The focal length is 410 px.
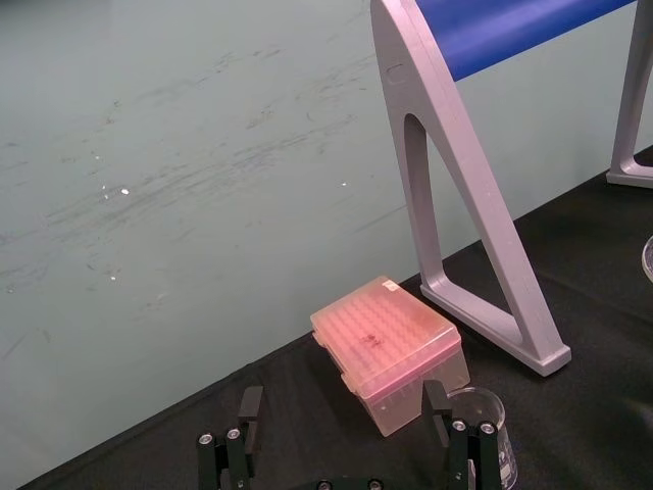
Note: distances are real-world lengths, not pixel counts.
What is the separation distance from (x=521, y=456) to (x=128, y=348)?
64.7 centimetres

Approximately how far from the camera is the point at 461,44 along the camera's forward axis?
269mm

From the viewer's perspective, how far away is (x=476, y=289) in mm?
386

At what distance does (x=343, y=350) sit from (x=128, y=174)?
1.549 feet

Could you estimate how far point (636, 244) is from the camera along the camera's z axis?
337 mm

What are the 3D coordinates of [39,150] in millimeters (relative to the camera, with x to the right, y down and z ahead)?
(-409, -133, 563)

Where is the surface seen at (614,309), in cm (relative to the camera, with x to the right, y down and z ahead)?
(20.5, 4.7, 28.9)

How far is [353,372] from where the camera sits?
0.274 meters

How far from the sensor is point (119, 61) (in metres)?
0.560

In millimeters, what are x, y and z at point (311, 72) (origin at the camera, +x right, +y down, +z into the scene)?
(-29, -272, 636)

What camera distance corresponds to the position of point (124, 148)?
593 mm

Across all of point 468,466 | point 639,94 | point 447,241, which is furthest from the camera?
point 447,241

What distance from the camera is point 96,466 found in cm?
39.5

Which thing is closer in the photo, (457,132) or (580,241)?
(457,132)

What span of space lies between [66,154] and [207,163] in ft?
0.638

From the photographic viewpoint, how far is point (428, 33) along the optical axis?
0.257m

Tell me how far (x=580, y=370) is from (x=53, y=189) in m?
0.669

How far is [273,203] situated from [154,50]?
11.04 inches

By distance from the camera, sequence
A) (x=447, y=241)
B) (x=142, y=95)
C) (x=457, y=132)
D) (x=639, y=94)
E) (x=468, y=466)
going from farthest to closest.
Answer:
1. (x=447, y=241)
2. (x=142, y=95)
3. (x=639, y=94)
4. (x=457, y=132)
5. (x=468, y=466)

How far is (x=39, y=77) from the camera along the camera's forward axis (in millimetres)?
540

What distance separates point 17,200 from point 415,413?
61.3cm

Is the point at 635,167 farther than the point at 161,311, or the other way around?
the point at 161,311

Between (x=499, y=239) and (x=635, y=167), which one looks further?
(x=635, y=167)
